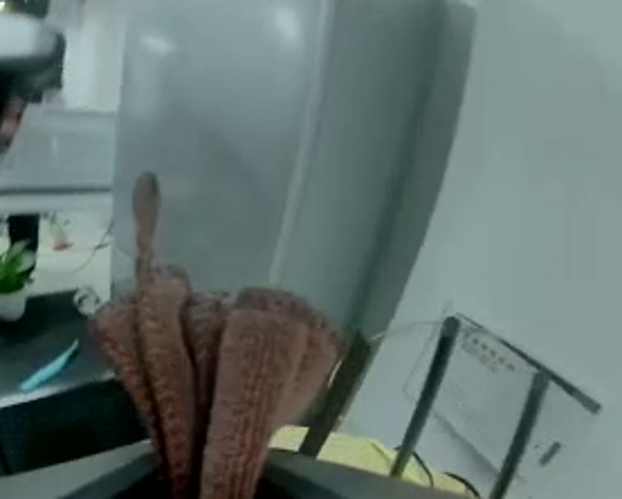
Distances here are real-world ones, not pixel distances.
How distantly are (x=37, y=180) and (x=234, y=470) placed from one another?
3.299ft

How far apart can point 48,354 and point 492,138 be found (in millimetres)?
969

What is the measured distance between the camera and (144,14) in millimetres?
560

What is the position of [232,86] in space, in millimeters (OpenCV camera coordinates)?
(-108, -249, 482)

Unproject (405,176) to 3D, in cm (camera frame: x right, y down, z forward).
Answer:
(23.5, -17.9, 86.0)

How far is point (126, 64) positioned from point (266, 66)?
40.6cm

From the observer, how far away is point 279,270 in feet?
1.72

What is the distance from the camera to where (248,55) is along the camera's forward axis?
1.499 ft

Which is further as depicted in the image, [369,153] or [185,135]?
[369,153]

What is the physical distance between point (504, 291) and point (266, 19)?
1.831 ft

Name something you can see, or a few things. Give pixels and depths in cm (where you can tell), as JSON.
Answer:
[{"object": "antennas", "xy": [427, 392], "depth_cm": 20.9}, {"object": "cloth", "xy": [216, 349]}]

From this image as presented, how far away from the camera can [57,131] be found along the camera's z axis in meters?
0.72

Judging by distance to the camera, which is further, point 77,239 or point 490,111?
point 77,239

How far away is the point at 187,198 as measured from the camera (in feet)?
1.88

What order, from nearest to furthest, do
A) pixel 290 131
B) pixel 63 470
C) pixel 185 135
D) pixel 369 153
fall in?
1. pixel 63 470
2. pixel 290 131
3. pixel 185 135
4. pixel 369 153

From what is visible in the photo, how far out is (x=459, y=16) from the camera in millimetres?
653

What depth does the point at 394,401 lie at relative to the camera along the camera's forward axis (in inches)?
28.02

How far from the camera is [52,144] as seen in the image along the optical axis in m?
0.72
